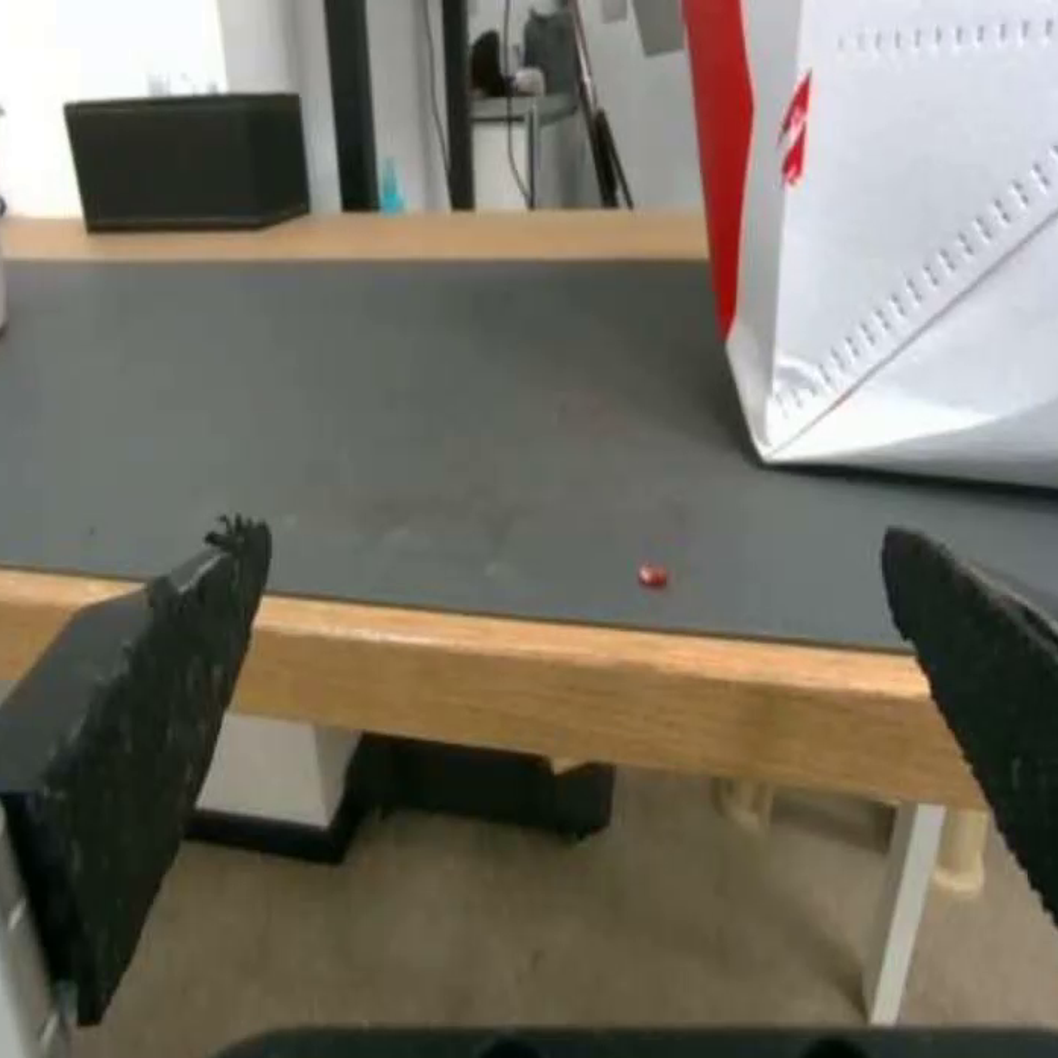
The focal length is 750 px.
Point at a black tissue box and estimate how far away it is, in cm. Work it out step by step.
Position in the image: (196, 161)
Edges: (76, 169), (305, 157)
Span in the image = sqrt((305 - 76)^2 + (169 - 157)^2) = 229 px
Physical span ≈ 22.9 cm
Depth = focal length * physical span / span in the image = 750 * 22.9 / 229 = 75.0 cm
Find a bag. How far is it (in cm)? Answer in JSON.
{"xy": [975, 202], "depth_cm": 22.0}
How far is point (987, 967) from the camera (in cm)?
99.9
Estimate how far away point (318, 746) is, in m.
1.132
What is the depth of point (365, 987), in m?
1.022
